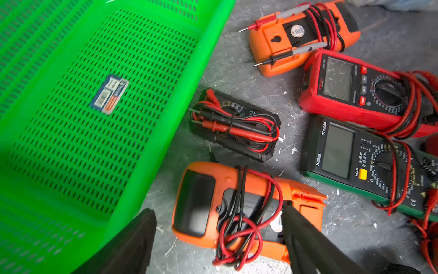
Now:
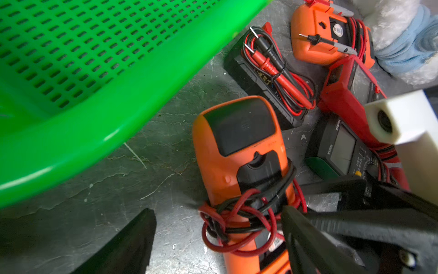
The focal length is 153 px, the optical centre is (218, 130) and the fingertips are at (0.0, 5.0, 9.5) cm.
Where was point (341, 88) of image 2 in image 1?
[311, 96]
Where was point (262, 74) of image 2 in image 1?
[218, 131]
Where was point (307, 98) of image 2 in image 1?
[265, 134]
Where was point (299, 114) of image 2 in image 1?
[265, 148]
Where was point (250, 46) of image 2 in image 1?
[197, 119]
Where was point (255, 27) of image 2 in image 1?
[195, 105]
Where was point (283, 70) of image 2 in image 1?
[232, 123]
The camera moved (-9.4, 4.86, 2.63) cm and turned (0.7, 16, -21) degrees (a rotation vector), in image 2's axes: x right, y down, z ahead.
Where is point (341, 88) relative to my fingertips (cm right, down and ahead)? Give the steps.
Match in image 1: (311, 96)
Lens distortion: small
Without the rotation = (311, 96) rotated by (-0.7, -16, 21) degrees = (265, 126)
Parallax in x = 265 - 341 = -76 px
Pixels from centre = 265 - 218 = 47 px
Depth = (focal length × move right - pixels from centre × move ahead) / parallax = (153 × (-9.4) - 47 × 2.63) / (-76) = (-1438.2 - 123.61) / (-76) = -1561.81 / (-76) = 20.6 cm
Right of the camera ≈ 16.5 cm
Down from the camera ≈ -5.3 cm
From the fingertips = (right, down, depth) - fingertips = (16.5, -5.3, 20.6) - (0.0, 5.0, 9.5) = (16.5, -10.3, 11.1) cm
Between the fingers? no
